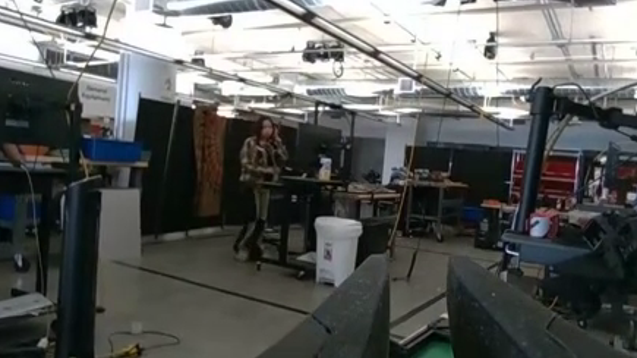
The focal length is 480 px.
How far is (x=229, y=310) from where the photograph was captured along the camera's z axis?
3.47 m

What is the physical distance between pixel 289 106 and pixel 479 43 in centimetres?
242.0

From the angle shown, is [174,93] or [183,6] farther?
[174,93]

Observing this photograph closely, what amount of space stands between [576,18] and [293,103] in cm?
332.1

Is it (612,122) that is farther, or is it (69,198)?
(69,198)

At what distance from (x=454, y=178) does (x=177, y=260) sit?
3.29m

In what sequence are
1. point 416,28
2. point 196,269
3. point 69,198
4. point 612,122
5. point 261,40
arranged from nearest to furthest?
point 612,122
point 69,198
point 196,269
point 416,28
point 261,40

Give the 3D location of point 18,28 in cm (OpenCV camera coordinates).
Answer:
(-321.9, -162.0, 557.8)

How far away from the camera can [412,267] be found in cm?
472.2

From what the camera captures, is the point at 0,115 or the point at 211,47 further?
the point at 211,47

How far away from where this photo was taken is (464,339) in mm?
83

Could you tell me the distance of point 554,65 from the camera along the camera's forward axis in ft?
17.36

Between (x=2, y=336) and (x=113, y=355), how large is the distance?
0.69 m

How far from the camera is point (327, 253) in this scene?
14.018 feet

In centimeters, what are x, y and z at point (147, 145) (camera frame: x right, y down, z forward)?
(-181.7, -34.9, 536.6)

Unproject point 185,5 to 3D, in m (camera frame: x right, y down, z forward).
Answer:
(-1.299, -1.717, 4.931)

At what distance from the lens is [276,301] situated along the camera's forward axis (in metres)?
3.71

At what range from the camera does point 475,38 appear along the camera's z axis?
17.254 feet

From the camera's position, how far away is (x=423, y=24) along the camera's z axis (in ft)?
16.81

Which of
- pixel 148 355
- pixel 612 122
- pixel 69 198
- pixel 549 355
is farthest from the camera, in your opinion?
pixel 148 355

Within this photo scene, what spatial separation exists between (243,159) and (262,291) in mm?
2005

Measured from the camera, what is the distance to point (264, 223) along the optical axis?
5084 millimetres

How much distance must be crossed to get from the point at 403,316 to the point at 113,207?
309.6cm
